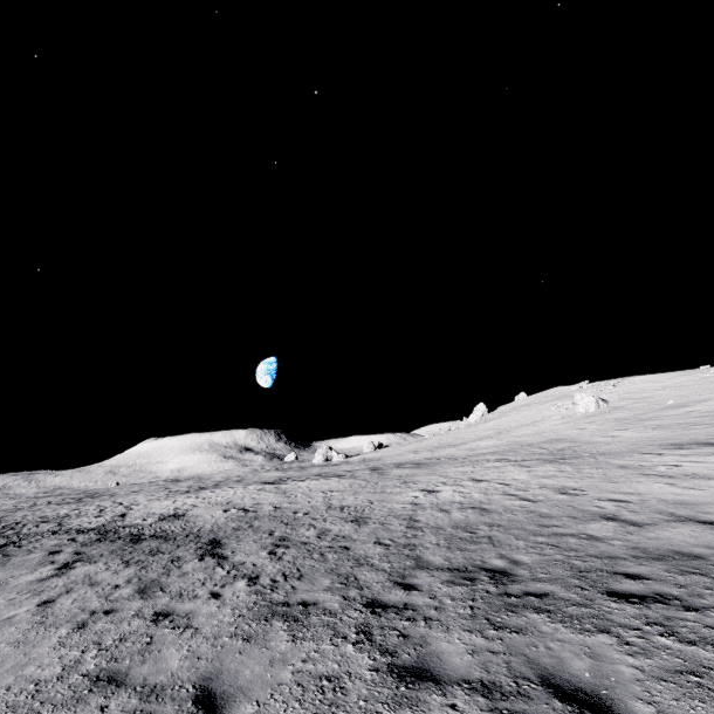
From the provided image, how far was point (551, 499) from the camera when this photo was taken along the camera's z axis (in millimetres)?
14267

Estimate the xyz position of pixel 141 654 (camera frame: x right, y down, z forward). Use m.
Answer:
(-3.30, 4.57, 5.65)

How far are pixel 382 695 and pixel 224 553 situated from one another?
884cm

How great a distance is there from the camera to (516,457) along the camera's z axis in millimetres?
27380

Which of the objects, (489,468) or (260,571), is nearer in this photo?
(260,571)

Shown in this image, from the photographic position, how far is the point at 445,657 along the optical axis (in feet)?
16.1

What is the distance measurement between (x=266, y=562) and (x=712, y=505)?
42.8 ft

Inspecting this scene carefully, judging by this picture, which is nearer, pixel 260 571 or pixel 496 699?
pixel 496 699

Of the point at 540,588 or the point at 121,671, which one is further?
the point at 540,588

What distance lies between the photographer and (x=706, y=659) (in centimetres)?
441

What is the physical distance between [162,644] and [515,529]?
30.5 feet

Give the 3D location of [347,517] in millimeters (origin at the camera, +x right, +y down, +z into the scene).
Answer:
(-421, 6639, 15282)

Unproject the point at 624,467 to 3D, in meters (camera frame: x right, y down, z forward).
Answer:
(12.91, 5.42, 18.26)

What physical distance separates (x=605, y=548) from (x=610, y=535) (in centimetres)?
116

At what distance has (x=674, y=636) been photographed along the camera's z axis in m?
4.95

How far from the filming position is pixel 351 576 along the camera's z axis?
27.5 ft

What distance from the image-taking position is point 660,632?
5060 millimetres

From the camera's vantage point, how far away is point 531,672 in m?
4.44

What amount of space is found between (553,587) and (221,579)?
7220 mm

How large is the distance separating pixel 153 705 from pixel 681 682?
19.5ft

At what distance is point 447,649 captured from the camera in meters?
5.10

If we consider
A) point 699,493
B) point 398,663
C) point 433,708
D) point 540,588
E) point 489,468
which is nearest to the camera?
point 433,708

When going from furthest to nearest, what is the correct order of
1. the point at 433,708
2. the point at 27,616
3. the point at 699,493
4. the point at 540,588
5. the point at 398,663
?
the point at 699,493, the point at 27,616, the point at 540,588, the point at 398,663, the point at 433,708
